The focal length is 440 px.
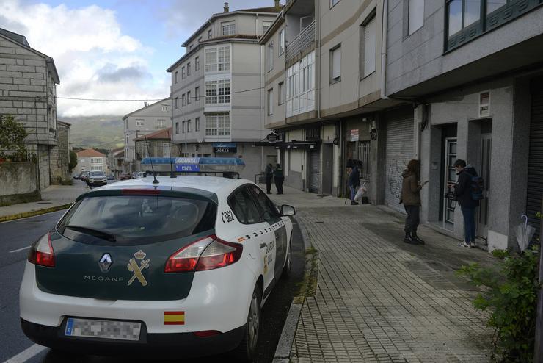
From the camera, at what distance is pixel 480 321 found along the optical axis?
4.66 metres

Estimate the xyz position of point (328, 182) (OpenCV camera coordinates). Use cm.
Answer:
(286, 6, 2217)

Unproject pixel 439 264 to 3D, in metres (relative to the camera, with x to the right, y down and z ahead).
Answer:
(2.78, 1.36, 7.29)

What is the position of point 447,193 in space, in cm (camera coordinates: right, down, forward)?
(406, 28, 1015)

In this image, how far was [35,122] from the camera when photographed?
27.9 metres

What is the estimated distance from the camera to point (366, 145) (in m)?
17.6

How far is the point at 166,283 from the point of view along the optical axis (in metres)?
3.26

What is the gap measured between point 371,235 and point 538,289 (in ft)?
23.2

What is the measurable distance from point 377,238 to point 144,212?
708 centimetres

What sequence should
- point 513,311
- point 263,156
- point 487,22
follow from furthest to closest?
1. point 263,156
2. point 487,22
3. point 513,311

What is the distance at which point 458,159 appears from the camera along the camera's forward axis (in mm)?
9656

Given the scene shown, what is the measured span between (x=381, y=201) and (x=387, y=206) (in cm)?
48

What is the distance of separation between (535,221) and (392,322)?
461 cm

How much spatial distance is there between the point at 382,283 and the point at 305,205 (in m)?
11.1

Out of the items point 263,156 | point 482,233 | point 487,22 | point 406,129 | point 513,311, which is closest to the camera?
point 513,311

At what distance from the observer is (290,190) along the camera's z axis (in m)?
26.0

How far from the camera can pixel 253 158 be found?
43562mm

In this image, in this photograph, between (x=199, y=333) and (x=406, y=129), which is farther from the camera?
(x=406, y=129)

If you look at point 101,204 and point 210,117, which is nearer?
point 101,204

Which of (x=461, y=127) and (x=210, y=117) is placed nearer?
(x=461, y=127)

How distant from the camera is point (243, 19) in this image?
140ft

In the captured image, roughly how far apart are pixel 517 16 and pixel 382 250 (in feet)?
14.6

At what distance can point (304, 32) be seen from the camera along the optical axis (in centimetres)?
2147
